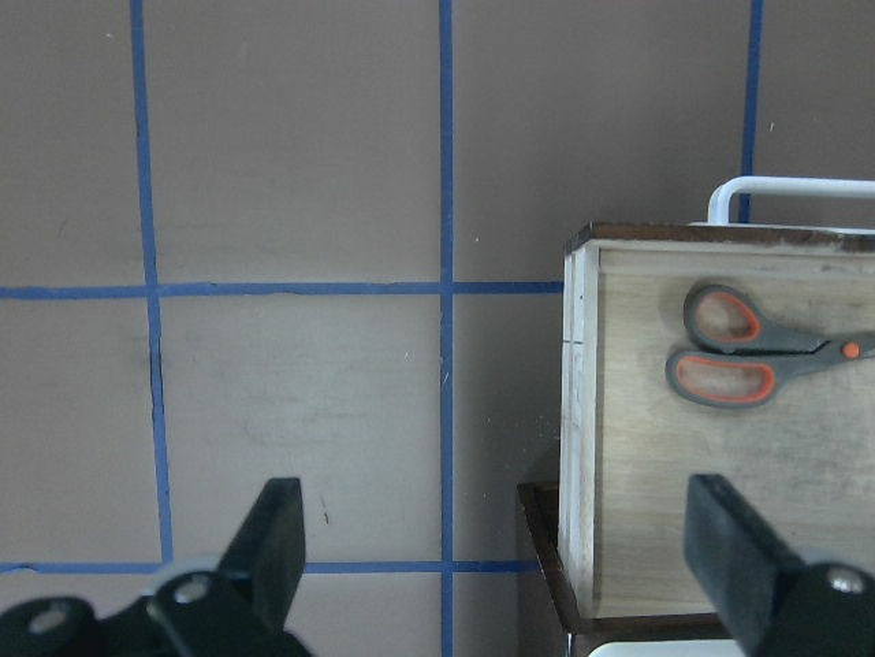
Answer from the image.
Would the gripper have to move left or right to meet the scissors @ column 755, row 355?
right
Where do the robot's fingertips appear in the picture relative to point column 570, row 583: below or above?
above
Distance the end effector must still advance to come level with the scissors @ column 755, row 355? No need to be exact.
10 inches
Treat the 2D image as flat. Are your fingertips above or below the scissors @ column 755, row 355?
below
